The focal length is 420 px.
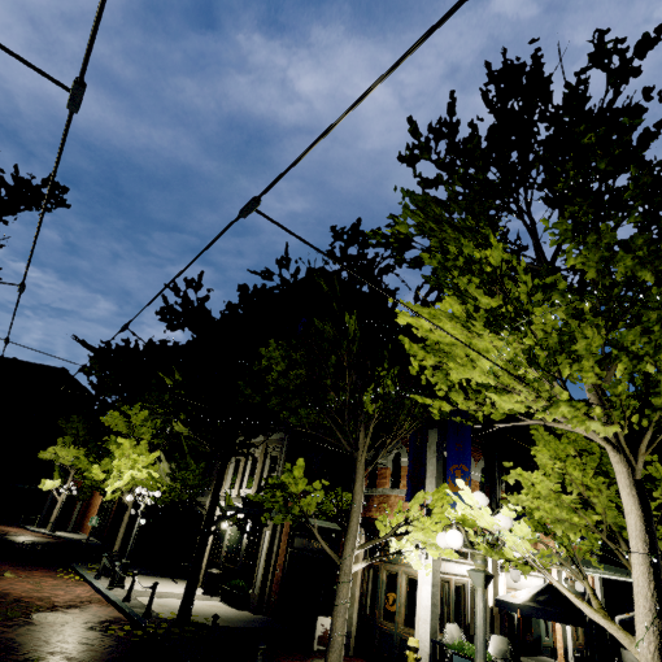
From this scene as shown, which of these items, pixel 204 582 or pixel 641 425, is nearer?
pixel 641 425

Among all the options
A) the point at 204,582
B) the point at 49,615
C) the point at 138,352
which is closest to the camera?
the point at 49,615

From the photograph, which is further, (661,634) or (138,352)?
(138,352)

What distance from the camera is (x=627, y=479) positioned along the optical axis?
496 cm

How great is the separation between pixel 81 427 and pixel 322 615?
30.6m

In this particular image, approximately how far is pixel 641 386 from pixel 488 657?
631cm

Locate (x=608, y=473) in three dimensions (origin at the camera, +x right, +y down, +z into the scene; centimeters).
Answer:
(396, 203, 597)

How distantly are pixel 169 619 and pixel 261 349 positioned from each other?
847 cm

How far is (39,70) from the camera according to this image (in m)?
2.53

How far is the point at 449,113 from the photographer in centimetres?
701

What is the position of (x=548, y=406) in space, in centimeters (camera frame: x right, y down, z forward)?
(243, 85, 468)

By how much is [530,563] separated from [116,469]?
55.8ft

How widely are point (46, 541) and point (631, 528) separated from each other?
105 ft

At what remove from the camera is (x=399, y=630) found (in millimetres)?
10696

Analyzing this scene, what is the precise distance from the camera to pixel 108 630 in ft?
33.6

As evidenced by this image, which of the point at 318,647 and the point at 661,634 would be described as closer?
the point at 661,634

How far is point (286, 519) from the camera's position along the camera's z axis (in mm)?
9139

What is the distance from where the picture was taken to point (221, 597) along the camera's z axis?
15457mm

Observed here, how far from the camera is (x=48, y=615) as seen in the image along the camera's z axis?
34.5 ft

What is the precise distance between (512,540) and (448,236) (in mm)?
4455

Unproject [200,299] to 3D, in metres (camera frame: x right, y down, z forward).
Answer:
(-4.34, -1.05, 13.77)

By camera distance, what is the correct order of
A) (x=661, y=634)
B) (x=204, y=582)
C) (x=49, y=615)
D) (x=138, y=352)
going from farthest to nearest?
(x=138, y=352), (x=204, y=582), (x=49, y=615), (x=661, y=634)

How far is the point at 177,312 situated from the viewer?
15308 millimetres
